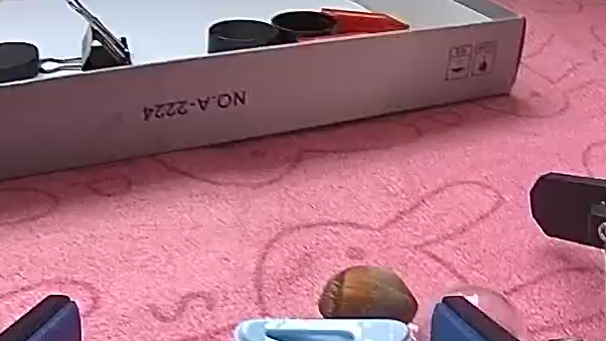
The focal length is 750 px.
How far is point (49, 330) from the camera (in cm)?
12.5
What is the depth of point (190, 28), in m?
0.38
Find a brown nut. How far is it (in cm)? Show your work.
Position in the image: (365, 294)
Opposite edges: (322, 290), (414, 296)
Span in the image = √((414 − 322)² + (296 − 290)²) = 92 px
Actual span ≈ 2.3 cm
Distance = focal length × actual span / span in the image = 750 × 2.3 / 92 = 18.7 cm
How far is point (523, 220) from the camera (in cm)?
23.5
